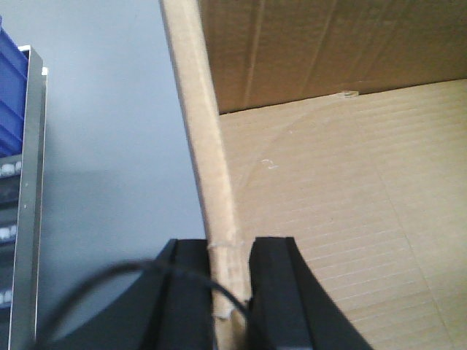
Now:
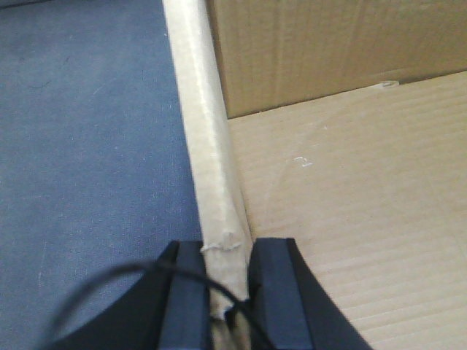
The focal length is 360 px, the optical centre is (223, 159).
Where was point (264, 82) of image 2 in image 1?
[234, 84]
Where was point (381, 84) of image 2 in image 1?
[342, 94]
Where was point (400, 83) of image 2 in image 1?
[360, 93]
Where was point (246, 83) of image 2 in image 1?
[216, 85]
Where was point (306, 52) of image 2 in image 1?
[278, 58]
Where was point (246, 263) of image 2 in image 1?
moved
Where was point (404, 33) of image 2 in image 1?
[368, 47]
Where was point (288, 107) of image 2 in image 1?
[255, 110]
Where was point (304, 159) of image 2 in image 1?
[270, 161]
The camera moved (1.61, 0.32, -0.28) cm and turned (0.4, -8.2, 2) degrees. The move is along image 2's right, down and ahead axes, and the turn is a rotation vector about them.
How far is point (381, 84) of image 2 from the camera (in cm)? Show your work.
Same point in image 1: (342, 94)
Lens distortion: small
Corrected for the turn = (342, 94) rotated by (-0.4, 8.2, -2) degrees = (400, 87)
Disparity in x = 400 - 381 = 19 px
Pixels from centre = 400 - 223 = 177 px
Depth = (focal length * move right - pixels from centre * move ahead) / disparity = (360 * 1.61 - 177 * (-0.28)) / 19 = (579.6 - (-49.56)) / 19 = 629.16 / 19 = 33.1 cm
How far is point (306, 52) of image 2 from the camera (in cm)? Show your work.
Same point in image 1: (278, 58)
Lens distortion: small
Corrected for the turn = (278, 58) rotated by (-0.4, 8.2, -2) degrees = (328, 55)
Disparity in x = 328 - 306 = 22 px
Pixels from centre = 328 - 223 = 105 px
Depth = (focal length * move right - pixels from centre * move ahead) / disparity = (360 * 1.61 - 105 * (-0.28)) / 22 = (579.6 - (-29.4)) / 22 = 609 / 22 = 27.7 cm
